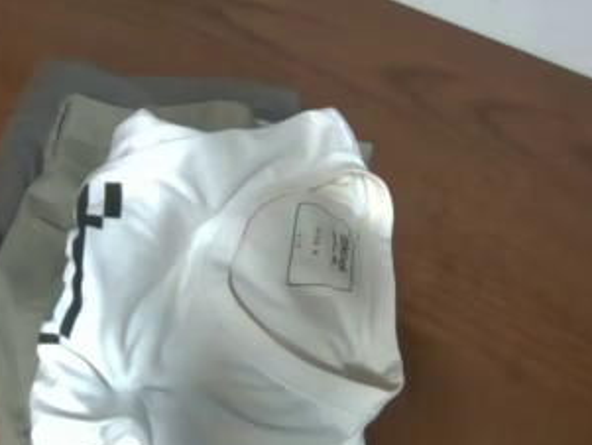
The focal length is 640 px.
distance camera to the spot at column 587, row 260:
22 inches
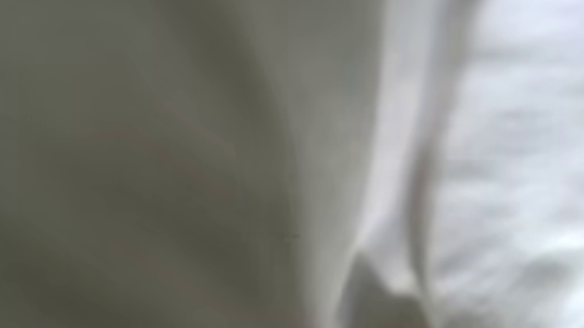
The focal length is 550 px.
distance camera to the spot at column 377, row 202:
6 inches
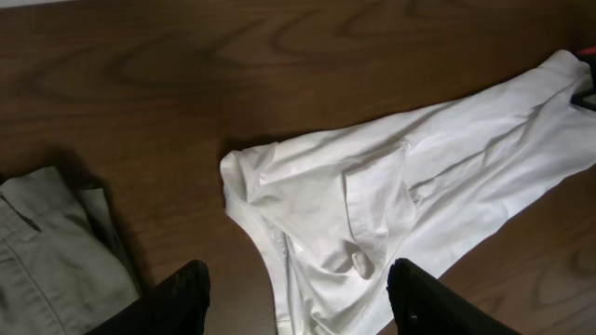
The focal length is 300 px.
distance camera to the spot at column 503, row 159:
18 inches
